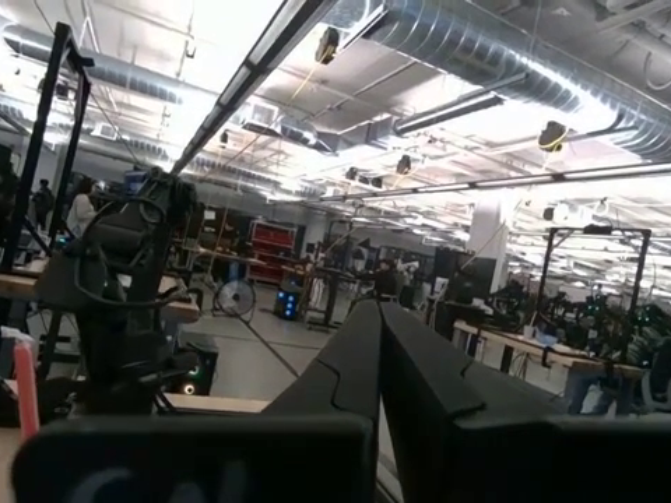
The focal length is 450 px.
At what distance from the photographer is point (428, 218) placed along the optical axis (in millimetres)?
5063

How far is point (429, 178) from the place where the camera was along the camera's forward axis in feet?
15.597

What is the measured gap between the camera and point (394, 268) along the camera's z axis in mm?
4823

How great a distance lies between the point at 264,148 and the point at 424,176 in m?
1.700

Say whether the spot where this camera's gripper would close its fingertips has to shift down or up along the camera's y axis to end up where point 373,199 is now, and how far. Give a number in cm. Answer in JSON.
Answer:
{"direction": "up", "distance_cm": 60.5}

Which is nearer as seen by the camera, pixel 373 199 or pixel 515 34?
pixel 515 34

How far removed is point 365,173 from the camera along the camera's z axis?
4.856 metres

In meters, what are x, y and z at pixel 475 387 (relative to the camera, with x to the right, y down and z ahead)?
(0.020, 0.020, 0.065)

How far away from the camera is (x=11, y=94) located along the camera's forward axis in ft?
10.918

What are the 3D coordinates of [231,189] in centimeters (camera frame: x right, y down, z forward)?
(-106.7, -63.9, 456.7)

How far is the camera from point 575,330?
2.756 metres

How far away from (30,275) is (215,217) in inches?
121.36

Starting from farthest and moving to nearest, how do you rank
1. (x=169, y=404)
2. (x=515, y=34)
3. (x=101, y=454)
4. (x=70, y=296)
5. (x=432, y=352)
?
(x=515, y=34), (x=169, y=404), (x=70, y=296), (x=432, y=352), (x=101, y=454)

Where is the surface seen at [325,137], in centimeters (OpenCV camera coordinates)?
(-10.7, -115.5, 452.2)

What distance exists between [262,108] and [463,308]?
2.656 meters

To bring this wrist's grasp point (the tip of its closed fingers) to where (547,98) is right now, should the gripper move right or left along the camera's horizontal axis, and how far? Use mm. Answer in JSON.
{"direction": "right", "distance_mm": 1289}

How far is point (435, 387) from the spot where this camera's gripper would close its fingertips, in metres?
0.046

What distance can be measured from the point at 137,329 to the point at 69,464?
1.694 ft

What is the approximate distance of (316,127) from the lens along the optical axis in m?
4.499

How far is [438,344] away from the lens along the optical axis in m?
0.079

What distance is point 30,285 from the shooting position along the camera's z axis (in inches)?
52.06

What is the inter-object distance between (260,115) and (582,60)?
2730 millimetres

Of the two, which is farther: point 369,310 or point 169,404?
point 169,404

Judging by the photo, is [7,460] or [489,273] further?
[489,273]

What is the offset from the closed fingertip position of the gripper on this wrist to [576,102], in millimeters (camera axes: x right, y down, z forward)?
(1468, -929, 2629)

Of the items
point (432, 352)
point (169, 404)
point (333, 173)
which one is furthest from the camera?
point (333, 173)
